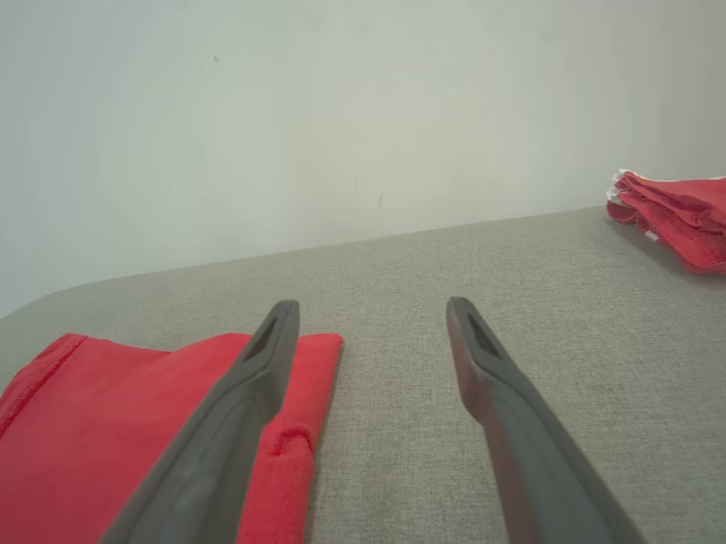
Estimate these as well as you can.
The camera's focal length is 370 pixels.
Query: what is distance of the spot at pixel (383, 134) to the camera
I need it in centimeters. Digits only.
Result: 56.0
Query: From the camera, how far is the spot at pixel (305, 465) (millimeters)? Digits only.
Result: 174
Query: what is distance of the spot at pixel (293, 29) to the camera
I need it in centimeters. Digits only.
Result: 52.2
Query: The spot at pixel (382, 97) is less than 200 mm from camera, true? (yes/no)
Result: No.
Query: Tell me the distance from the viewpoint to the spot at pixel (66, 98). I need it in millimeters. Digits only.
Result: 619
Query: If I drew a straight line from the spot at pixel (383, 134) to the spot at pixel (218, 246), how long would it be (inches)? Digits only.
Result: 14.0
